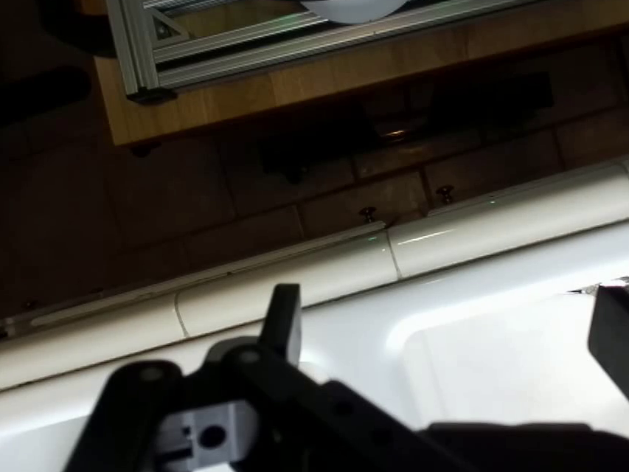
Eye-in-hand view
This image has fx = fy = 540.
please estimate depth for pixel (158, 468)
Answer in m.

0.096 metres

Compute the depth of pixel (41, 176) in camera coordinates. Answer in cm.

140.8 centimetres

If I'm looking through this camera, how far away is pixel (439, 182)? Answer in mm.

1284 millimetres

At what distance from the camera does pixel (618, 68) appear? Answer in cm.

119.2 centimetres

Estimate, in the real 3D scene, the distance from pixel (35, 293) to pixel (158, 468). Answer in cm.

151.7 centimetres

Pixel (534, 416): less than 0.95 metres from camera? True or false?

True

